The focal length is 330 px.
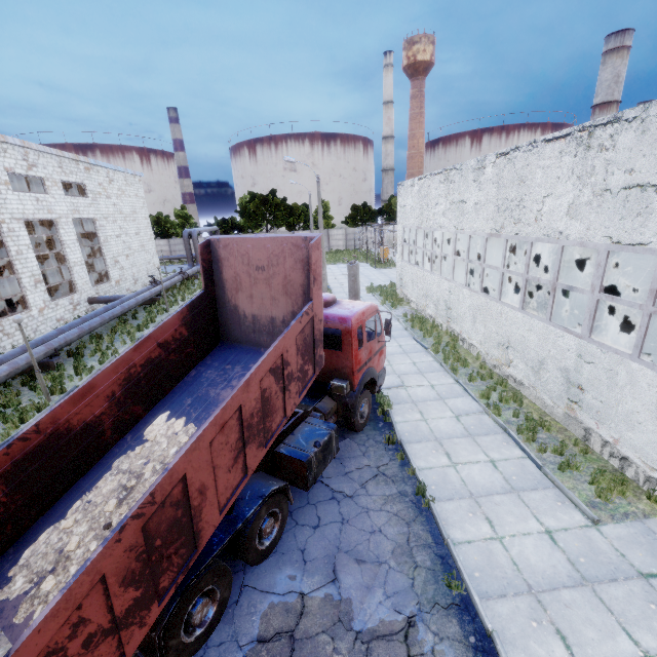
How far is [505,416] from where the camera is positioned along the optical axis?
33.5ft

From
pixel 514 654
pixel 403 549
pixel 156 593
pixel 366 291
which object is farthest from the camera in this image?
pixel 366 291

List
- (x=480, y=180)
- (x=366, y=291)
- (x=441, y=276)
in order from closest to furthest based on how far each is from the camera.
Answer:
(x=480, y=180), (x=441, y=276), (x=366, y=291)

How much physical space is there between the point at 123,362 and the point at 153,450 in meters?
1.75

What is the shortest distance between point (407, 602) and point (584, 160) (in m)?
10.5

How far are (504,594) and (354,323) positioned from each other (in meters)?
5.88

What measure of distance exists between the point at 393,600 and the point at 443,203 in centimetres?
1581

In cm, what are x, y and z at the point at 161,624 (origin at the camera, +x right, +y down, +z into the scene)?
(-219, 388, 430)

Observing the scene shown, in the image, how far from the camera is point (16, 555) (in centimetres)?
498

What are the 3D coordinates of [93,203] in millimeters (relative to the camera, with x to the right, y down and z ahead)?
(-18889, -10044, 26453)

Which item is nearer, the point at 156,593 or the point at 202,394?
the point at 156,593

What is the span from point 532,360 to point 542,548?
6046mm

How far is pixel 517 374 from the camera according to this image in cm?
1153

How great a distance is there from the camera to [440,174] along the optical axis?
16.3 meters

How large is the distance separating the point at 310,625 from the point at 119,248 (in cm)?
3295

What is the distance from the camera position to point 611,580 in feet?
18.6

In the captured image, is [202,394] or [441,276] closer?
[202,394]

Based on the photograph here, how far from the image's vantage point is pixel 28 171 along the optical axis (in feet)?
66.1

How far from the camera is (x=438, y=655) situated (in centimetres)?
485

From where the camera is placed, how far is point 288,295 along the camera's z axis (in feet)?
22.7

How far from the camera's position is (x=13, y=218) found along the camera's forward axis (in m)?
18.9

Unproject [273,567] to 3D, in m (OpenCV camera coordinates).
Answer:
(-1.03, 4.48, 6.17)

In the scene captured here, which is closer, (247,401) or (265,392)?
(247,401)
